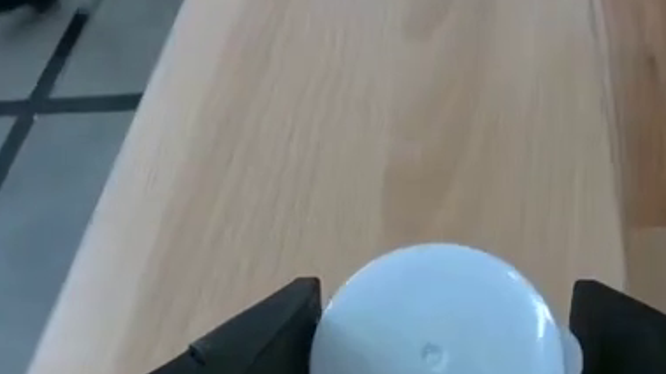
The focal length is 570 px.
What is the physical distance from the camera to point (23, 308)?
60.19 inches

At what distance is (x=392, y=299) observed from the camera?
0.299 ft

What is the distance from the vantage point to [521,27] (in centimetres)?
22.8

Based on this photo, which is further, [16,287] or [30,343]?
[16,287]

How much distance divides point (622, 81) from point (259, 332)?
14.96 inches

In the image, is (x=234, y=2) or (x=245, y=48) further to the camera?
(x=234, y=2)

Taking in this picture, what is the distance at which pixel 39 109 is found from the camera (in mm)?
1999

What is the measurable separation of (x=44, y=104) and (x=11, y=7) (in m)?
0.67

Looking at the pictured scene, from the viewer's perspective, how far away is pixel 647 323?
0.08 m

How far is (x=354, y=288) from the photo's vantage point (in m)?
0.10

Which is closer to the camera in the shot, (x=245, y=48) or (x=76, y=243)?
(x=245, y=48)

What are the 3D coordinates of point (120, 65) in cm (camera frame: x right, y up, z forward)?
(-69.8, 40.2, 201.3)

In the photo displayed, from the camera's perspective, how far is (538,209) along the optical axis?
18.2cm

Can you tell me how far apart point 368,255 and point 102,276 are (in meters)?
0.10

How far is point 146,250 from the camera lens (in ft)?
0.72

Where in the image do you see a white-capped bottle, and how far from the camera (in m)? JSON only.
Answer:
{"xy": [438, 371], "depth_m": 0.083}

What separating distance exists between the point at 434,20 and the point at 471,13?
0.02 m

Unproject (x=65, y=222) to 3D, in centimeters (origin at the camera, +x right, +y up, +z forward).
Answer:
(-72.6, -9.9, 166.4)
